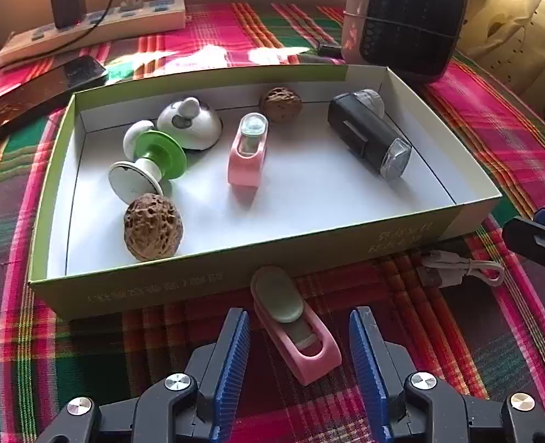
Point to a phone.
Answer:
(25,105)

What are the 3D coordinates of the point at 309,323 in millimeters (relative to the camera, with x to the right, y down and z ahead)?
(14, 40, 126)

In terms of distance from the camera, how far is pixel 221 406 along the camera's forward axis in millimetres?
74

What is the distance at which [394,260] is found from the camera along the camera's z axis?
0.560 feet

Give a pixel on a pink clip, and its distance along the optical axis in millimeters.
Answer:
(296, 327), 126 millimeters

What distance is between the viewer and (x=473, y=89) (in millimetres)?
341

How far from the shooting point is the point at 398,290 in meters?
0.160

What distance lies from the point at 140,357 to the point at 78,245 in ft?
0.229

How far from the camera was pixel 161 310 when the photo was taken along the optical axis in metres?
0.143

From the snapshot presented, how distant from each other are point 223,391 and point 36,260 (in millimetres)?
96

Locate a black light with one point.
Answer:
(366, 133)

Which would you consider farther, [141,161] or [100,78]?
[100,78]

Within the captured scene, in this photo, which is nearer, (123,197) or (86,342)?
(86,342)

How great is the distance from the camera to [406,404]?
0.071m

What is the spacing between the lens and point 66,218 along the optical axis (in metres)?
0.159

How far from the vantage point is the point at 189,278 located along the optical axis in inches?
5.12

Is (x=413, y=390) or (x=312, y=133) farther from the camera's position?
(x=312, y=133)

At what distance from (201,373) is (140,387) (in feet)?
0.191

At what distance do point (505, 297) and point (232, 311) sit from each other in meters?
0.158

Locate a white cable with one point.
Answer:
(459, 270)

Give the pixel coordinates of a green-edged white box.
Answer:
(244, 278)

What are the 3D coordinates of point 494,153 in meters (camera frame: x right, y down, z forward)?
(0.200, -0.064, 0.254)
